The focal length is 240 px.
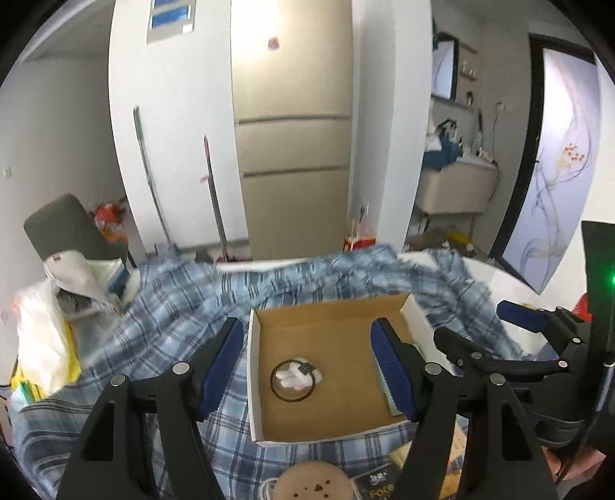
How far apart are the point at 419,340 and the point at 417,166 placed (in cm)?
120.3

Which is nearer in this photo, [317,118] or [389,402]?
[389,402]

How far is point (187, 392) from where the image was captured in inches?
2.62

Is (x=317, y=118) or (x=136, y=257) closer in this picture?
(x=317, y=118)

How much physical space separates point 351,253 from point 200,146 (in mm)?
1298

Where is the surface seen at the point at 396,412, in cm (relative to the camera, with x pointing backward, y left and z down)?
(-22.5, -10.7, 18.3)

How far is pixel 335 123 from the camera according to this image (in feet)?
3.013

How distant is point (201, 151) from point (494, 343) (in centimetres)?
162.1

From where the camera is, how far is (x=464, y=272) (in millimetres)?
419

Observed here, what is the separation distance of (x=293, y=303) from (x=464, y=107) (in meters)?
2.119

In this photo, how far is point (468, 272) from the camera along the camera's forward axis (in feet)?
1.402

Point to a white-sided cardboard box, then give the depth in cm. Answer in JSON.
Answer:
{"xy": [327, 431], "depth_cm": 21.5}

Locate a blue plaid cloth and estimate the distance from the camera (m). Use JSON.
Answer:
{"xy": [162, 308], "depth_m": 0.321}

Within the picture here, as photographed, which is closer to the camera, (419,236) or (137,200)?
(137,200)

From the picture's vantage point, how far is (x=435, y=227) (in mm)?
2018

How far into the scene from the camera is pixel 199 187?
4.672ft

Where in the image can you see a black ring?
(294, 379)

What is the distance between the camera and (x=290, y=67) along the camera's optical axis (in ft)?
2.394

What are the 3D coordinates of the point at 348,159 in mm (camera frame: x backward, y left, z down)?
(-1032, -195, -470)

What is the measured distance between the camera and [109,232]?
1867 mm

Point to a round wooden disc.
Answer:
[311,481]
